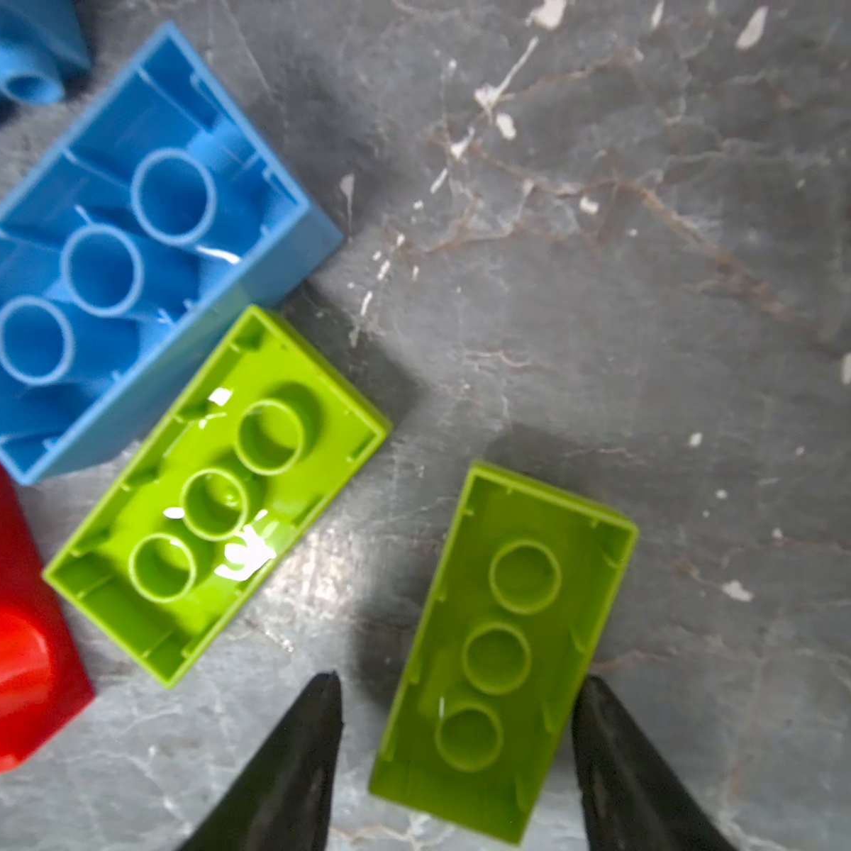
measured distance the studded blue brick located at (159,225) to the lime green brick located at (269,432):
0.036 m
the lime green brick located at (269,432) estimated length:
0.065 m
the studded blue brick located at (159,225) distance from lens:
0.075 m
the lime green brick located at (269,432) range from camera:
0.091 m
